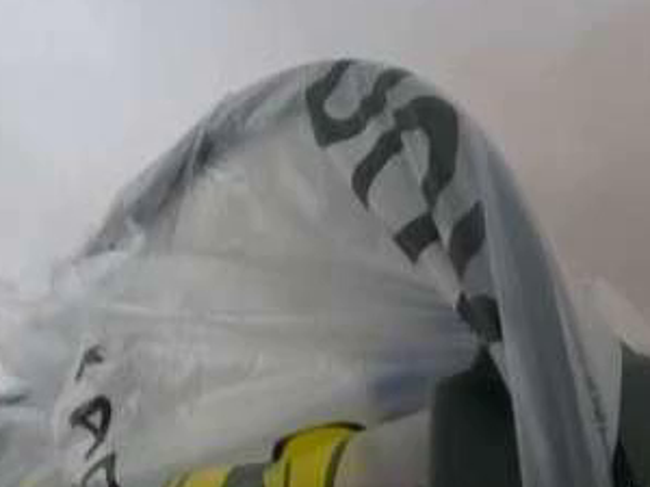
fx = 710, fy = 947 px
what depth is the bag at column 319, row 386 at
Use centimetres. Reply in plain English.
The bag at column 319, row 386 appears at a camera distance of 16.2cm.
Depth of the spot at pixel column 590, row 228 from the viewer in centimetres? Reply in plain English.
The distance from the camera to the spot at pixel column 590, row 228 is 42.2cm.
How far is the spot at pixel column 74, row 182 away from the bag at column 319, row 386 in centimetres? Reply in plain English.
The vector from the spot at pixel column 74, row 182 to the bag at column 319, row 386 has a length of 42.0cm.
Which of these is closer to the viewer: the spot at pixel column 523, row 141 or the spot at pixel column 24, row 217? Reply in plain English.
When the spot at pixel column 523, row 141 and the spot at pixel column 24, row 217 are compared by distance to the camera, the closer is the spot at pixel column 523, row 141.
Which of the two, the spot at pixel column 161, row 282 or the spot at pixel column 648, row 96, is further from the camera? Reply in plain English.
Of the spot at pixel column 161, row 282 and the spot at pixel column 648, row 96, the more remote from the camera is the spot at pixel column 648, row 96.
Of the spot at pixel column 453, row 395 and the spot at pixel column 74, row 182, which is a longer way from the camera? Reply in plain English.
Of the spot at pixel column 453, row 395 and the spot at pixel column 74, row 182, the more remote from the camera is the spot at pixel column 74, row 182.
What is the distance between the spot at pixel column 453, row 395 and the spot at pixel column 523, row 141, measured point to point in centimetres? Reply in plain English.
A string stretched from the spot at pixel column 453, row 395 to the spot at pixel column 523, row 141 would measure 32.3cm.
